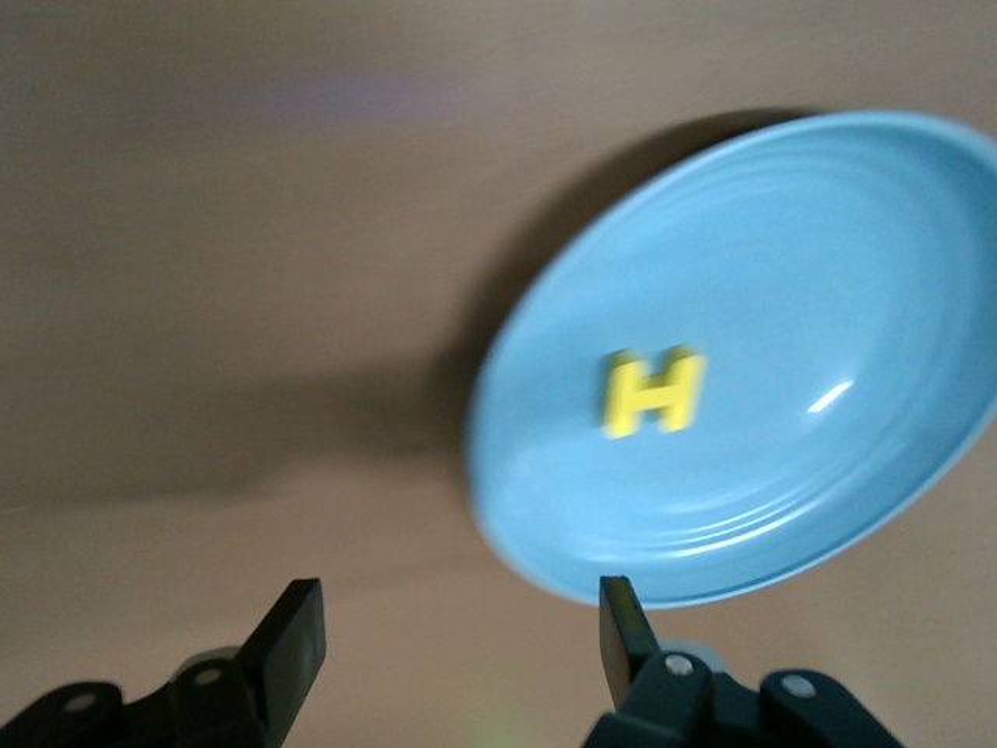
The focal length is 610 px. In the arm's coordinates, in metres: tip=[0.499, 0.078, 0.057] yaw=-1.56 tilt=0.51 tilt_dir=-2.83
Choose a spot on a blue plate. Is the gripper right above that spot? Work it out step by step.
Blue plate: pixel (810, 264)
Going straight down, the gripper lands at: (441, 451)
Gap right in the picture ≈ 0.122 m
Gap up in the picture ≈ 0.063 m
Picture right, in the arm's axes = (cos(yaw), sin(yaw)) = (cos(-1.56), sin(-1.56)) = (0.011, -1.000)
Picture up, in the arm's axes = (-sin(yaw), cos(yaw)) = (1.000, 0.011)
Move = gap right * picture right + gap up * picture up = 0.122 * (0.011, -1.000) + 0.063 * (1.000, 0.011) = (0.064, -0.121) m
Goal = tip + move = (0.499, 0.078) + (0.064, -0.121) = (0.563, -0.043) m
Length of the move = sqrt(0.064^2 + (-0.121)^2) = 0.137 m
Lined up (within 0.02 m)? 0.137 >= 0.02, so no
